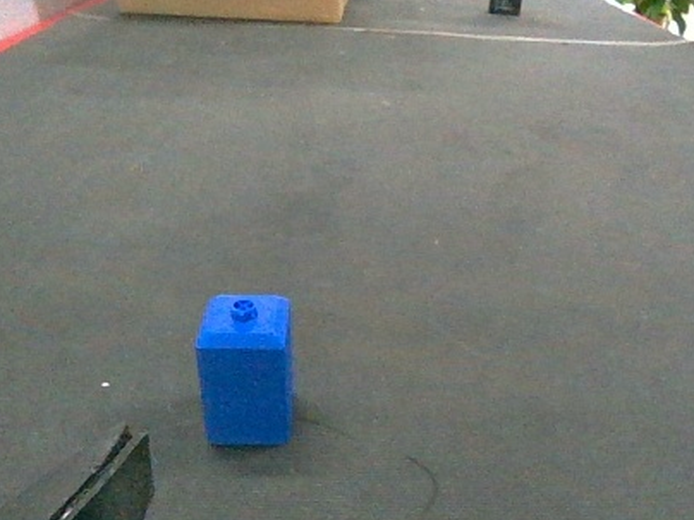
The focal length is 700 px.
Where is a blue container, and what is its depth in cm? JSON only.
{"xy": [243, 342], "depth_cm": 35.2}
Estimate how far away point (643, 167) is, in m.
0.806
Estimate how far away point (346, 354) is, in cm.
46.2
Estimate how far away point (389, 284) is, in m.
0.545
